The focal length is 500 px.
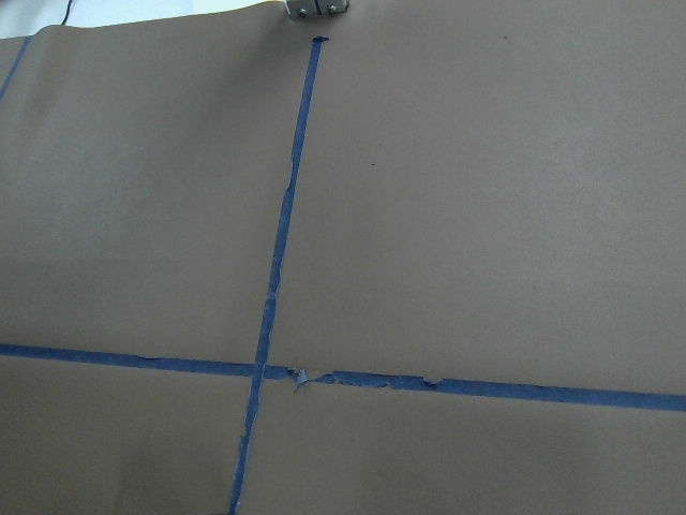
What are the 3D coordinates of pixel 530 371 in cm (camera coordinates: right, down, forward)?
(12.7, 7.9, 34.0)

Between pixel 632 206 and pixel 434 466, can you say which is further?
pixel 632 206

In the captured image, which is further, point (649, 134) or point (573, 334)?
point (649, 134)

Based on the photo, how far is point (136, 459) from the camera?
1.232 feet

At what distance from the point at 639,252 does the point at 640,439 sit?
12.9 centimetres

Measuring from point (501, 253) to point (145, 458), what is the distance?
0.31 meters

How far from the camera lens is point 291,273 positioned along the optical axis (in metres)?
0.41

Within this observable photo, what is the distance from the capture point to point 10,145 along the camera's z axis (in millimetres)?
559

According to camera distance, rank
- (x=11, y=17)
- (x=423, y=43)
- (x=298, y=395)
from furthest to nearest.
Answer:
(x=11, y=17) > (x=423, y=43) > (x=298, y=395)

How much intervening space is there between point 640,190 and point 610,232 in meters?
0.04

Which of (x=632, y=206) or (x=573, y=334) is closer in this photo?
(x=573, y=334)

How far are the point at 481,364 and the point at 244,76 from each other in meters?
0.37

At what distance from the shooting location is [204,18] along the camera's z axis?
0.57 meters

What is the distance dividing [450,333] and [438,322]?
0.038 feet

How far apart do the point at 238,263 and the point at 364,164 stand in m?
0.14

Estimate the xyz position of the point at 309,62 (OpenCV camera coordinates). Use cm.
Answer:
(-3.6, -19.7, 50.7)

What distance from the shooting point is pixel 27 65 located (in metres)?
0.61

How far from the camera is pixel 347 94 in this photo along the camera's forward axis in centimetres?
47.8

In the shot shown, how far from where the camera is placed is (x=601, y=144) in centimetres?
39.8

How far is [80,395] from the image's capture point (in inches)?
16.10

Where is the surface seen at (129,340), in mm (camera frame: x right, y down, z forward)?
(-182, 72, 420)

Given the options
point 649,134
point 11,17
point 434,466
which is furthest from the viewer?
point 11,17

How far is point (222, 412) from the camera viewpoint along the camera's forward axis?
376 mm
